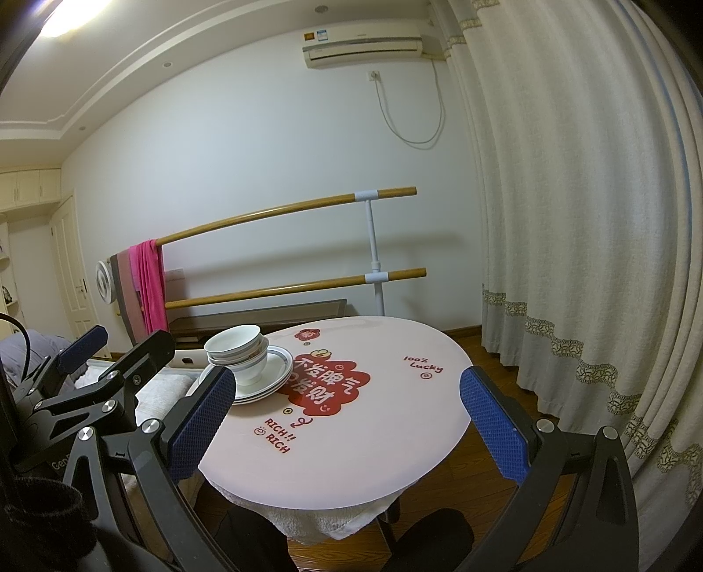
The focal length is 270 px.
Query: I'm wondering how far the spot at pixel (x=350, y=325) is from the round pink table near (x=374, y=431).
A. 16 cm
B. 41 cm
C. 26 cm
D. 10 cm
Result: B
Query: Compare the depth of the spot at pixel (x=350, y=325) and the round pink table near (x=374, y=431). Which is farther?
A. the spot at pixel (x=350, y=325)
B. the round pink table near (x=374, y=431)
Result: A
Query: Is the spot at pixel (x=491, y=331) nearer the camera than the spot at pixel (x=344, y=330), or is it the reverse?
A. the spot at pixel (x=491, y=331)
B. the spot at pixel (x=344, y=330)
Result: B
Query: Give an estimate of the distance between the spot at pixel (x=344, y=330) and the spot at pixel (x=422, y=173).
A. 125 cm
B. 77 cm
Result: A
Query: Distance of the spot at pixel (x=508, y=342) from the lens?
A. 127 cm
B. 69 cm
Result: A
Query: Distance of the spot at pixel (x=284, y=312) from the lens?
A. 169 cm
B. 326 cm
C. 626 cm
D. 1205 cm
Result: A
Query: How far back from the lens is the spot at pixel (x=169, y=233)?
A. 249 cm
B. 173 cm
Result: B
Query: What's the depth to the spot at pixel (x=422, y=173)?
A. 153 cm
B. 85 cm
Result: A
